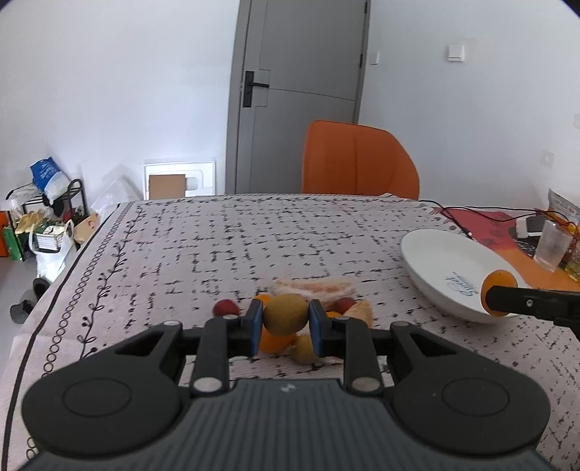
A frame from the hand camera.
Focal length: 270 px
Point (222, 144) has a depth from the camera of sixty-two inches.
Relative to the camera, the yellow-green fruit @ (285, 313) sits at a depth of five inches.
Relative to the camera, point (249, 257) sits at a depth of thirteen inches.
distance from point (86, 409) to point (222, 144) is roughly sixty-seven inches
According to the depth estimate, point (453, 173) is forty inches from the camera.
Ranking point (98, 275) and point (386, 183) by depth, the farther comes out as point (386, 183).
